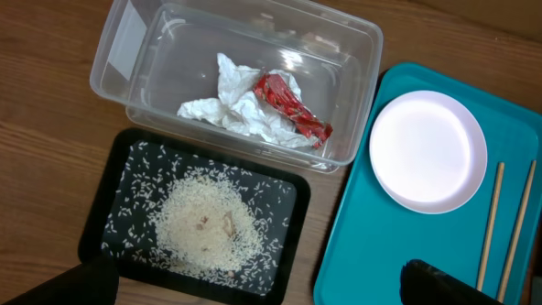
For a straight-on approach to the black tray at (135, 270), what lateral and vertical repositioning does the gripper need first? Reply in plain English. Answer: 17.3 cm left and 23.6 cm down in the tool frame.
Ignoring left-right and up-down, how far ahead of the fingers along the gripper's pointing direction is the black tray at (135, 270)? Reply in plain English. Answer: Something like 23.1 cm.
